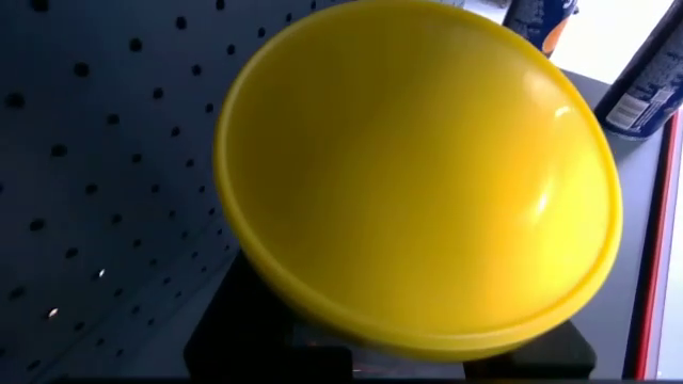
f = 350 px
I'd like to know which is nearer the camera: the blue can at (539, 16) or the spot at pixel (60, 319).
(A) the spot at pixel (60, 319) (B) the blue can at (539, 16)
A
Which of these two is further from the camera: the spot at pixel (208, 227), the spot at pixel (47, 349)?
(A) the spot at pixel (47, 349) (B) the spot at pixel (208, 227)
B
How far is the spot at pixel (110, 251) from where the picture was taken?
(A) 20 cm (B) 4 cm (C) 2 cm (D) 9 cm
A
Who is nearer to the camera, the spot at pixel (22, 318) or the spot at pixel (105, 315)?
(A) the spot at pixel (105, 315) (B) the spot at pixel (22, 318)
B
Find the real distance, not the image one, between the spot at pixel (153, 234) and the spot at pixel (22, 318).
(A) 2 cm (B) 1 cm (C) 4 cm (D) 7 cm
D
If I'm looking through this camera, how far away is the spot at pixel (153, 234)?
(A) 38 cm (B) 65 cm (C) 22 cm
C
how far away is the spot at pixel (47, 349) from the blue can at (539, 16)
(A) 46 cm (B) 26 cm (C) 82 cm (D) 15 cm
A
